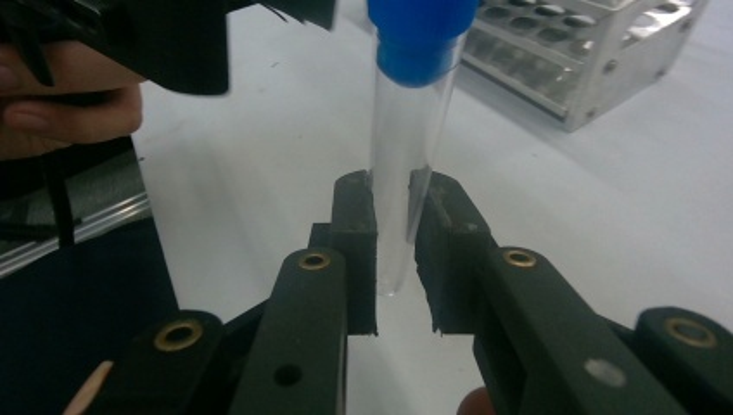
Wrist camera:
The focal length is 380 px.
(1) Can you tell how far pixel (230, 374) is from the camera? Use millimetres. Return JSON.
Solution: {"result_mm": 60}
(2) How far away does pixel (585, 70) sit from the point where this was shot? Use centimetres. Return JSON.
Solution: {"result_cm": 20.4}
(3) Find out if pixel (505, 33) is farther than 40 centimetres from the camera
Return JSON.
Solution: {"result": false}
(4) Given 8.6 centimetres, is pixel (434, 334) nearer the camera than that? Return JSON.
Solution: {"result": false}
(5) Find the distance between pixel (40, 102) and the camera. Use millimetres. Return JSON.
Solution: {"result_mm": 133}
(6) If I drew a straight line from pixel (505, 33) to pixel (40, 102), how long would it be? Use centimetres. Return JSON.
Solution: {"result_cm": 24.2}
